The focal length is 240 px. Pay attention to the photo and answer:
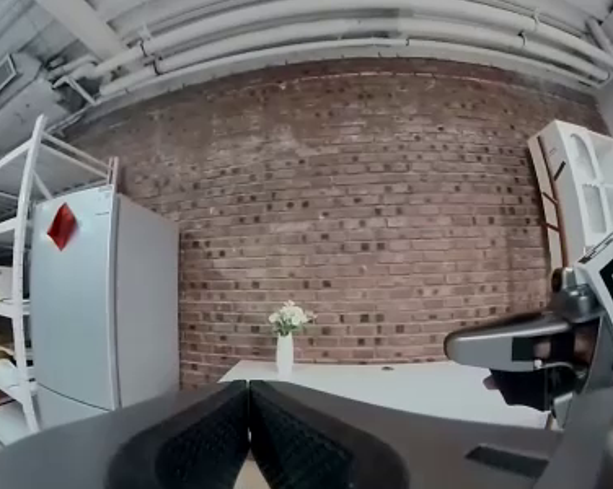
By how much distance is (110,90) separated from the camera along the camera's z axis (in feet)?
3.98

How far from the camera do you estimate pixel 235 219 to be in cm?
130.5

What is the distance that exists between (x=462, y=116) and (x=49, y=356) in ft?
8.12

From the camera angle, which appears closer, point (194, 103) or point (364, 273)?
point (364, 273)

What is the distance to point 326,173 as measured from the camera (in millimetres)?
1329

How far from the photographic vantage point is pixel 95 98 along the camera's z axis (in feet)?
4.13

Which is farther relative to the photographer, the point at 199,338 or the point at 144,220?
the point at 199,338

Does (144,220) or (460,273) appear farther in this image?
(460,273)

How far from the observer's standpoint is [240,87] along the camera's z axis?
1439 mm

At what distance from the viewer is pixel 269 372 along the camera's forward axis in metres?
1.04

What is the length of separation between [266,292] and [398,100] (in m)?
1.36

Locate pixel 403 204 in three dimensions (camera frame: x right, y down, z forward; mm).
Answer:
(511, -210, 1299)

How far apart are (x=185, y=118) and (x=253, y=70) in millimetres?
561

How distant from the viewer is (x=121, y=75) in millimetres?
1239

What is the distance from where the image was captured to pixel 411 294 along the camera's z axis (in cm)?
123.2

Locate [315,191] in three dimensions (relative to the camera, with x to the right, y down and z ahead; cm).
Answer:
(5.1, -28.1, 131.6)

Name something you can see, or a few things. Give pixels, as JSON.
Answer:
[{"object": "drawer", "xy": [256, 488]}]

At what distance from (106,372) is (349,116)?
170.1cm
